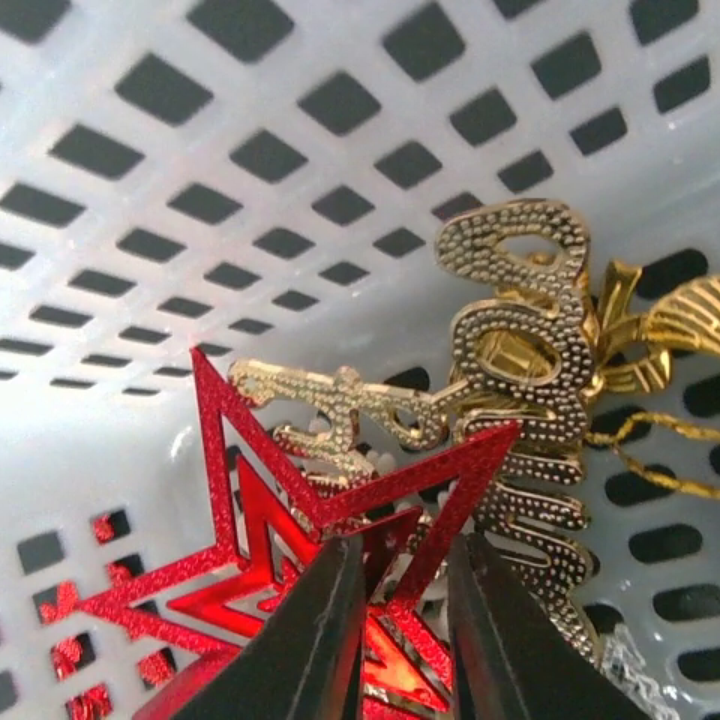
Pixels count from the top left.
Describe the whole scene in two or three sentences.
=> The camera looks down into a white plastic basket with rows of holes in its sides and bottom. Glittery red star shapes and shiny gold decorations, some shaped like letters, lie together inside. Two dark gripper fingers reach in from the bottom edge of the view.
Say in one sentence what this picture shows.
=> A dark two-fingered gripper reaches into a white plastic basket holding red star ornaments and gold decorations.
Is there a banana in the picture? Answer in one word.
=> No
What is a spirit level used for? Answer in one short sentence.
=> A spirit level is used to check whether a surface is level or upright.
To line the hand up with the red glitter star at (278,518), how far left or right, and how far up or down in cm? A rough figure will do. Reply in plain English.
=> The move is 2cm to the left and 0cm up.
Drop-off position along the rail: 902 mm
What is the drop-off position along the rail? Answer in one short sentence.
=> The drop-off position along the rail is 902 mm.
Where does the gold lettered ornament at (516,377) sit, left or right, with respect to the gripper? Reply in plain English.
=> Easy: right.
